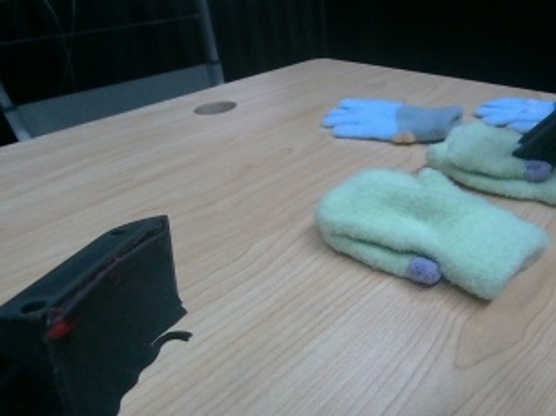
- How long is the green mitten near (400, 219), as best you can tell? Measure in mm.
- 103mm
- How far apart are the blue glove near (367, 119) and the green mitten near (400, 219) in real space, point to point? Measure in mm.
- 189mm
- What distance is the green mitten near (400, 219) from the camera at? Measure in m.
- 0.210m
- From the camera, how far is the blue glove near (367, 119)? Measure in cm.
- 37.4cm
